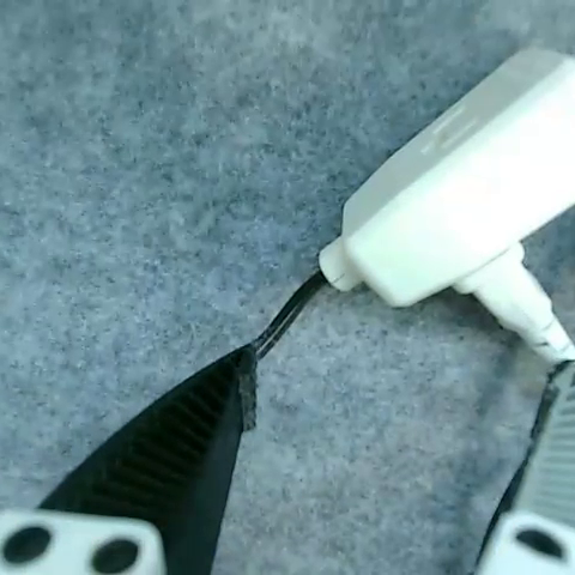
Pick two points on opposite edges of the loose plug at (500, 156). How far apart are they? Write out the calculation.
True size ≈ 4.4 cm
Edge pixels: (456, 288), (537, 49)
Apparent size = sqrt((537 - 456)^2 + (288 - 49)^2) = 252 px
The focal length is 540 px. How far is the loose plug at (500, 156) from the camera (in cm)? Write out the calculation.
Depth = focal length * true size / apparent size = 540 * 4.4 / 252 = 9.4 cm
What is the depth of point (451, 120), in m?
0.103
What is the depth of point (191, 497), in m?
0.088
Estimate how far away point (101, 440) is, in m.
0.145
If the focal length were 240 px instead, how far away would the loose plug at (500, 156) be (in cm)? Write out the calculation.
Depth = focal length * true size / apparent size = 240 * 4.4 / 252 = 4.2 cm
